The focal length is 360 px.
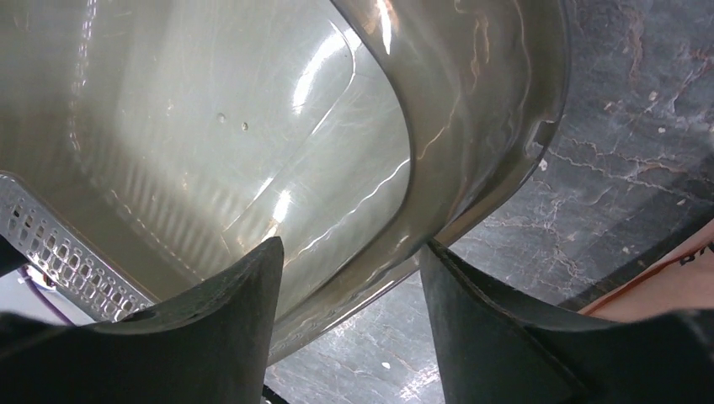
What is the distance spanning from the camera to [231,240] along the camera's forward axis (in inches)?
11.58

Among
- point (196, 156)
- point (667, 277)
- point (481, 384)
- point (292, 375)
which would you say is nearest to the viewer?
point (481, 384)

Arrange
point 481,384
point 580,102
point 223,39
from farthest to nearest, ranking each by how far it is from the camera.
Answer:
point 223,39, point 580,102, point 481,384

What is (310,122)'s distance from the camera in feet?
0.725

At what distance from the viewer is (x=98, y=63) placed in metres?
0.262

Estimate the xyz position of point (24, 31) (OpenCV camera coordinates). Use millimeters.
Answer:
(-224, -116, 244)

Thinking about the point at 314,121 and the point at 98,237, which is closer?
the point at 314,121

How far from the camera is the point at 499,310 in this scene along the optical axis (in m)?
0.075

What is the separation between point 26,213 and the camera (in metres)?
0.271

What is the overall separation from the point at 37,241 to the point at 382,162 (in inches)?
10.85

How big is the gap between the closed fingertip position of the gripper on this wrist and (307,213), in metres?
0.109

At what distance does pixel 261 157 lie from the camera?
24.7 centimetres

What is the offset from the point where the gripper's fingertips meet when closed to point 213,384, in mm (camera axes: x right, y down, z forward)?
(-28, 21, -72)

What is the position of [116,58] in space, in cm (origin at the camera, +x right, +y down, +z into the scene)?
(-17.0, -10.3, 25.6)

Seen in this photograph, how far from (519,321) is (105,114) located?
325mm

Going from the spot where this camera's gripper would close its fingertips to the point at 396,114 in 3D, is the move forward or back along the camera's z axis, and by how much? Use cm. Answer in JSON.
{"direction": "forward", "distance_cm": 4.8}

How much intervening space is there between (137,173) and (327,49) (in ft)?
0.667

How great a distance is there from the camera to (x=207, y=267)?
1.007 ft

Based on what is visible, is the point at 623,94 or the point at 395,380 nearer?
the point at 623,94

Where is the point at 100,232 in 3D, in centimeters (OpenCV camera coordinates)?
(-20.0, 2.3, 28.2)

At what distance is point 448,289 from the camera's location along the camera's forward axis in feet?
0.344

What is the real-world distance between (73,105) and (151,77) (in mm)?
82

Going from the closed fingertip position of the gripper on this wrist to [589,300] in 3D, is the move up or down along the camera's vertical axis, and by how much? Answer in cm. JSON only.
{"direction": "down", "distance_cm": 3.8}

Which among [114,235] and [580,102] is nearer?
[580,102]

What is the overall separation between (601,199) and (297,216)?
182mm

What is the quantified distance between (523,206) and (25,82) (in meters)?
0.345

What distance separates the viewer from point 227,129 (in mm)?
247
